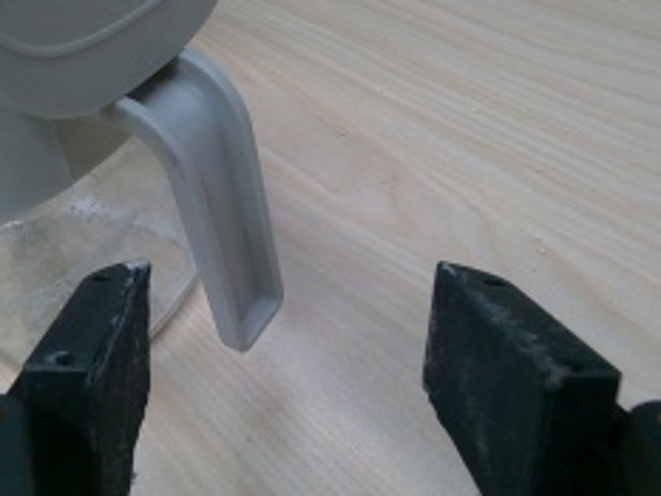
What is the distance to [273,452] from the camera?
160 millimetres

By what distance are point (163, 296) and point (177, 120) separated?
0.089 metres

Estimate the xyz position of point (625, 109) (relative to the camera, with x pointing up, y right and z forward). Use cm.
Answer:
(5.5, 11.4, 26.6)

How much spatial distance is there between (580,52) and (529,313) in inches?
9.70

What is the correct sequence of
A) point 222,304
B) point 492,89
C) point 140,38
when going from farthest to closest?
point 492,89 > point 222,304 > point 140,38

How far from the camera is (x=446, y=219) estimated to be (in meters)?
0.222

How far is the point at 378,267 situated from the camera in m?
0.206

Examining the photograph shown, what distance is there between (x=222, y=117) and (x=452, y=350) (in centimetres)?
6.5

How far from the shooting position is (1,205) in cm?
12.1

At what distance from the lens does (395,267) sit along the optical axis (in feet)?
0.676

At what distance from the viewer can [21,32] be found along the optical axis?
86 mm

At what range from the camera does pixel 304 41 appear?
0.311 metres

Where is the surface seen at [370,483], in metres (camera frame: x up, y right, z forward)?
(-0.059, 0.009, 0.156)

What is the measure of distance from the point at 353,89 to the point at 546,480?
0.743 ft

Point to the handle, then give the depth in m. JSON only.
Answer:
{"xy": [219, 225], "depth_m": 0.130}

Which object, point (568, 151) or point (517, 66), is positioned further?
point (517, 66)

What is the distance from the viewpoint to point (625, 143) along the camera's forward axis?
0.251 meters

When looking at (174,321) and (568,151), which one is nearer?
(174,321)
